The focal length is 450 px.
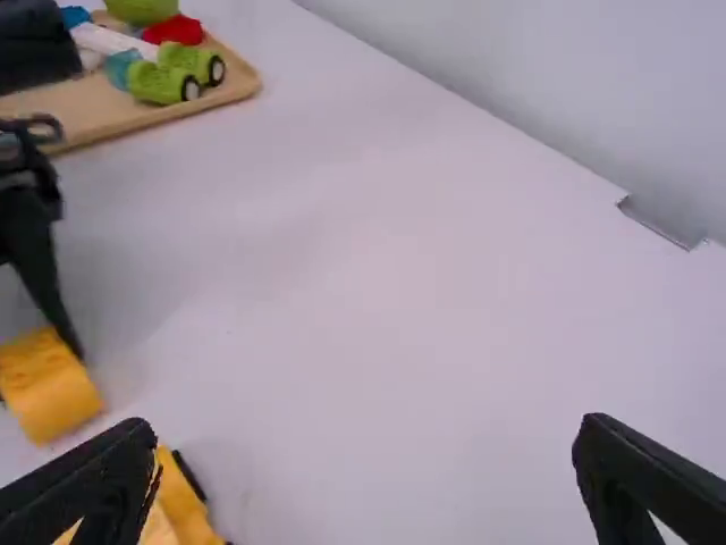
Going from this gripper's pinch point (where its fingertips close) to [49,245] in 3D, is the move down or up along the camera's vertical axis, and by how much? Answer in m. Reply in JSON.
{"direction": "up", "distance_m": 0.051}

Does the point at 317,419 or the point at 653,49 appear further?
the point at 653,49

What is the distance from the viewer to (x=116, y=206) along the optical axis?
33.4 cm

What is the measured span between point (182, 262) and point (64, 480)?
0.814ft

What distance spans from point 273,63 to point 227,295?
341 mm

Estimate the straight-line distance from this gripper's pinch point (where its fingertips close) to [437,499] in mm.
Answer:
140

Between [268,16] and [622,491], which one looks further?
[268,16]

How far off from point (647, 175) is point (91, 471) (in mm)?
449

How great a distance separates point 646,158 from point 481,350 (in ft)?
0.842

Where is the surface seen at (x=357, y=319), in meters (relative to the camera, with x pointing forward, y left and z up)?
(0.277, 0.004, -0.026)

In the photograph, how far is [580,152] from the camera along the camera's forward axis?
42.8 cm

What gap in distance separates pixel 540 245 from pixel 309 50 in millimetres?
378

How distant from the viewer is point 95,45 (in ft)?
1.498

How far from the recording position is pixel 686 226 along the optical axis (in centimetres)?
36.8

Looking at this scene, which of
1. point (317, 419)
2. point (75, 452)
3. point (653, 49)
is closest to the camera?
point (75, 452)

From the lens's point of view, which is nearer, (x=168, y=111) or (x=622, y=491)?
(x=622, y=491)

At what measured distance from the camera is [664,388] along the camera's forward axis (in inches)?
10.11

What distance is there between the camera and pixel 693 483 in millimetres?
63

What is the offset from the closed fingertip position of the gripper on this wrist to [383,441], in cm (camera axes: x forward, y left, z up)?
(13.3, -0.9, -4.9)

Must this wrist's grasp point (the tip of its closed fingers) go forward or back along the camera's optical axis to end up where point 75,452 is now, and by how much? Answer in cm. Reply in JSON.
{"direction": "back", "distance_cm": 2.0}

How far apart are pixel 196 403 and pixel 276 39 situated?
48.2cm

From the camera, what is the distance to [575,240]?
0.337m

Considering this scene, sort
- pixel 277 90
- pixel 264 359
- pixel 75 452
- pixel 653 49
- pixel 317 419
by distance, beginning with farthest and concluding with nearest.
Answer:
pixel 277 90 > pixel 653 49 > pixel 264 359 > pixel 317 419 > pixel 75 452

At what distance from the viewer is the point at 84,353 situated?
0.823 feet

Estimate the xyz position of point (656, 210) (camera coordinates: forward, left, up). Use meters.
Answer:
(0.379, -0.251, 0.058)

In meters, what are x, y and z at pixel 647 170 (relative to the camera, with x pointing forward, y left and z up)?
(0.387, -0.248, 0.094)

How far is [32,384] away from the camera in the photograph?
208 millimetres
